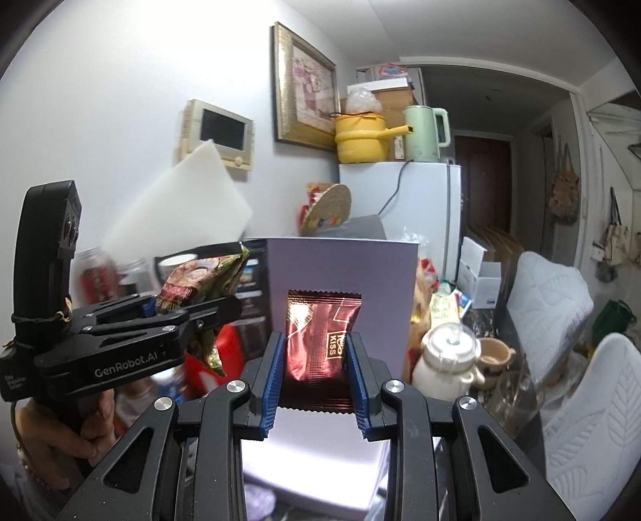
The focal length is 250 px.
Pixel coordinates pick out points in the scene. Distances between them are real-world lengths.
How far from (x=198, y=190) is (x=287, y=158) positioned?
1.362ft

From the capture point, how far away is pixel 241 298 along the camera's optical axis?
0.41 metres

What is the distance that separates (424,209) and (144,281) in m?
0.93

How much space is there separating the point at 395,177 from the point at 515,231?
3.15m

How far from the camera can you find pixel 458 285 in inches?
31.48

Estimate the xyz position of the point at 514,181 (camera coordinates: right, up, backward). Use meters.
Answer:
(2.824, 1.303, -2.475)

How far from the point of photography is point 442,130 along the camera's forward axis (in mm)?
784

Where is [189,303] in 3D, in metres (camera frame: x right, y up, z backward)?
(-0.086, -0.020, -0.152)

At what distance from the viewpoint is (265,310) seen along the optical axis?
16.77 inches

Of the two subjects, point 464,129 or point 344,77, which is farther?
point 464,129

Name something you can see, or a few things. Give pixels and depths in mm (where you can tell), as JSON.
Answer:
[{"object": "dark red snack packet", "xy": [321, 329], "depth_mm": 123}, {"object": "upright lid", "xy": [341, 265], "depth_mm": 341}, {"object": "glass", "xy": [509, 385]}, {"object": "white ceramic jar", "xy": [449, 361], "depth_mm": 275}, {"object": "fridge", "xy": [417, 200], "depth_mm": 881}]

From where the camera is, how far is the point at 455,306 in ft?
1.88

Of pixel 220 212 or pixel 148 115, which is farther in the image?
pixel 220 212

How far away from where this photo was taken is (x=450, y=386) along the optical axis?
27.8 cm

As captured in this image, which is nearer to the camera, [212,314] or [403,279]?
[212,314]

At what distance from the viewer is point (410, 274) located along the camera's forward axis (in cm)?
30.9

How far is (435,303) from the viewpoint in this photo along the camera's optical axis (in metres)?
0.59

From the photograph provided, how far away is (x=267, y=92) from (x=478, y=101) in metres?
2.24
